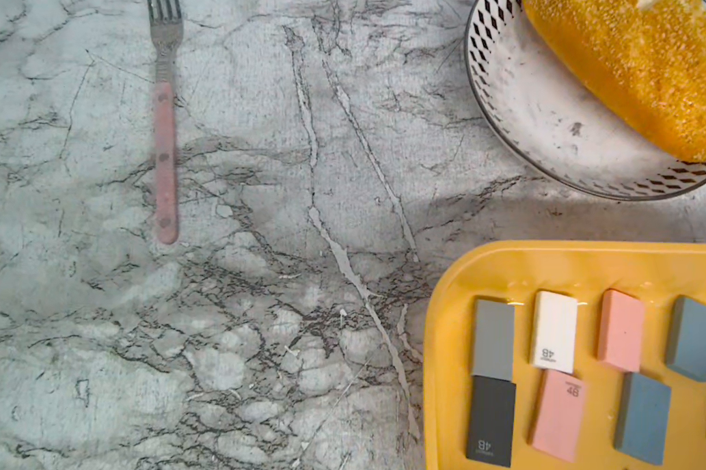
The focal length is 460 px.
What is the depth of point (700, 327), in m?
0.286
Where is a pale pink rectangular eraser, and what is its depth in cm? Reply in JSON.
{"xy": [620, 309], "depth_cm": 28.5}
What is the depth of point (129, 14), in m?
0.362
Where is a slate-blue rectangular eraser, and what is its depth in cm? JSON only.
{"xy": [694, 326], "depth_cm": 28.5}
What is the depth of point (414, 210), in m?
0.318
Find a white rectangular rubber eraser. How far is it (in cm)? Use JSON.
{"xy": [557, 309], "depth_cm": 28.4}
